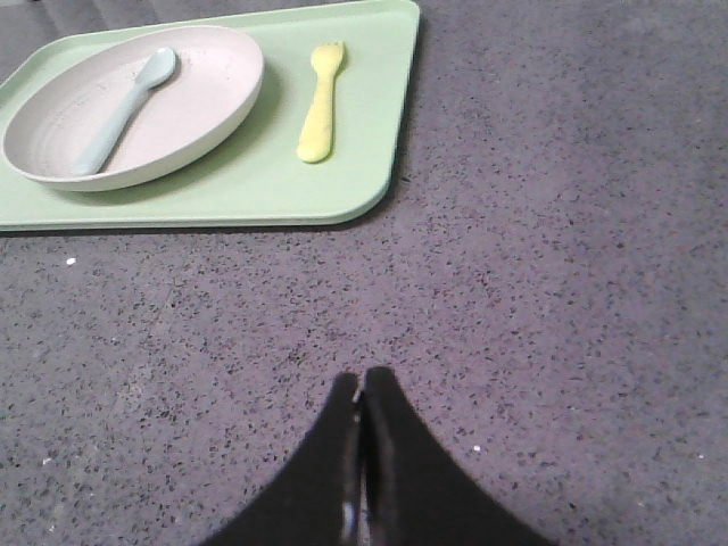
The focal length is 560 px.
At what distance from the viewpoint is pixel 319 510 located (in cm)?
6.8

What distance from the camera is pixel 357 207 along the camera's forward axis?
0.31 m

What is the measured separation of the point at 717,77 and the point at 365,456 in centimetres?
36.6

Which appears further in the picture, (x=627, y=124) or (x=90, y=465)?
(x=627, y=124)

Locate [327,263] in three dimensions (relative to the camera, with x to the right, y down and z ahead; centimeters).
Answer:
(-1.8, 0.2, 30.6)

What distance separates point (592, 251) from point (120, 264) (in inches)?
10.41

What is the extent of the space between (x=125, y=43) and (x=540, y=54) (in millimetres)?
341

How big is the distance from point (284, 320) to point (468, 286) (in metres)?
0.09

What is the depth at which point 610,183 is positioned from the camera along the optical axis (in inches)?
12.03

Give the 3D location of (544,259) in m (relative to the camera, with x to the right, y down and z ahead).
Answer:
(0.091, 0.000, 0.279)

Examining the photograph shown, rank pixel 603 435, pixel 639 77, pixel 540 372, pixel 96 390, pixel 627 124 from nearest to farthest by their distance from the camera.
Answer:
pixel 603 435, pixel 540 372, pixel 96 390, pixel 627 124, pixel 639 77

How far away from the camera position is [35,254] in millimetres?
358

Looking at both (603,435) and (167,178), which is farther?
(167,178)

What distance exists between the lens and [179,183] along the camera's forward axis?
0.38 m

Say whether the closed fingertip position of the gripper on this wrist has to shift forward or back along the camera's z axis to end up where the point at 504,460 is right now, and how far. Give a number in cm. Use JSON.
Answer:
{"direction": "forward", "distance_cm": 10.2}

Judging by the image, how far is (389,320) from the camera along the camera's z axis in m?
0.27

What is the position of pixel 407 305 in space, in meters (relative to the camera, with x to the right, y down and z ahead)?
(0.023, 0.023, 0.276)

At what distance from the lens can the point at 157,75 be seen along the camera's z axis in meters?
0.46

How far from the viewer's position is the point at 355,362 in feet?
0.86

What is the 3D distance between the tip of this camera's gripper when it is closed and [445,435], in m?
0.12

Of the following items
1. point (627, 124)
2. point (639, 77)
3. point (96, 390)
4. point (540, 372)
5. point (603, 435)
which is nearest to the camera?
point (603, 435)

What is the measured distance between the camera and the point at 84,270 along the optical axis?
1.113 feet

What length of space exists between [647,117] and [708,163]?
0.05m

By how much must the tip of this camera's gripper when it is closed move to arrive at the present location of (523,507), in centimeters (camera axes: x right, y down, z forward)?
(5.7, 5.9, 9.0)

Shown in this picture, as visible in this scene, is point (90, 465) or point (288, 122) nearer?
point (90, 465)

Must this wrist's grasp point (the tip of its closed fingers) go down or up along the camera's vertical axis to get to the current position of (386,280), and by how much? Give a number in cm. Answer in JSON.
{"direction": "up", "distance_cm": 2.1}

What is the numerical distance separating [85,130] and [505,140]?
0.32 meters
